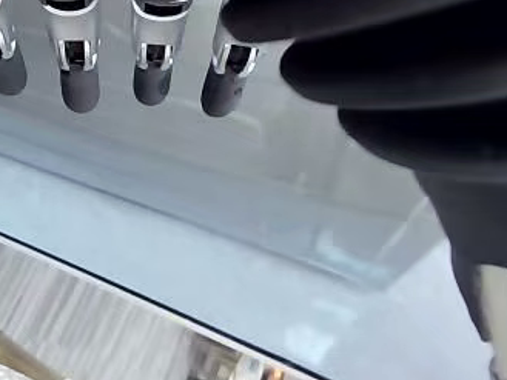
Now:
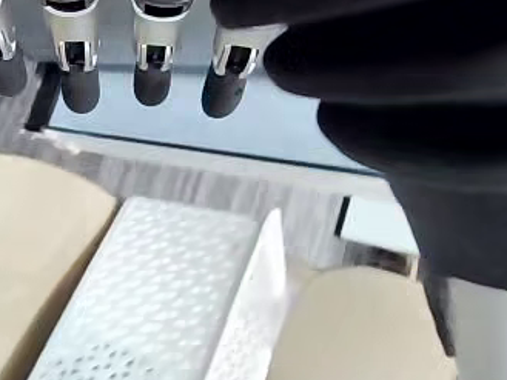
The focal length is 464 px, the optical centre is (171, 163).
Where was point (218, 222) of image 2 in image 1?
out of view
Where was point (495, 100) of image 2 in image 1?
on the gripper
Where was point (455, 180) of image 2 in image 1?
on the gripper
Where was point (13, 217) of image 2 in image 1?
out of view
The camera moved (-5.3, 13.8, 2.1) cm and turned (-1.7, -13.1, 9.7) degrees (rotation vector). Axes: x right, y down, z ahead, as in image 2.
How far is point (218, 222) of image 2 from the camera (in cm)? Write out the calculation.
Match in image 1: out of view, so can't triangulate
Estimated depth ~ 38.7 cm
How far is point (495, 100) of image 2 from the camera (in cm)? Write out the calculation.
Match in image 1: it moves with the camera, so can't triangulate
Estimated depth ~ 5.6 cm
